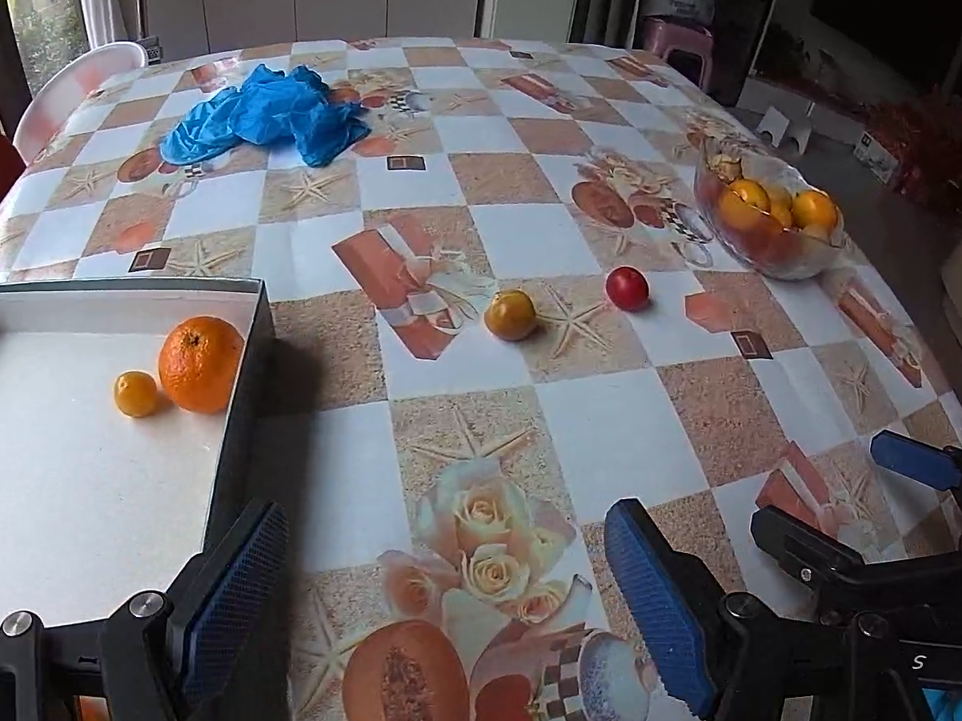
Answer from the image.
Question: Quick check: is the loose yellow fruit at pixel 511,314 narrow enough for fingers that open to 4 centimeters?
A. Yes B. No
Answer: A

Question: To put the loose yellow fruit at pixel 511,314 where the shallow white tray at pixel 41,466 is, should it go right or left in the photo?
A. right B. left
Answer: B

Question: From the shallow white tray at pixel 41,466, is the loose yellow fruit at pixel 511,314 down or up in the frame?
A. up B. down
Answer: A

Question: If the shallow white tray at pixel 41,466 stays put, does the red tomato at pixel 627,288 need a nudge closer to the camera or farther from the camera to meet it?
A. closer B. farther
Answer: A

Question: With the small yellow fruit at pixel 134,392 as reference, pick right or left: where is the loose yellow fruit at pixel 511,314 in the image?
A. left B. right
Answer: B

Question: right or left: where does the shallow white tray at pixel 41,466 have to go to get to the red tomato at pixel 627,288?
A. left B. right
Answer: B

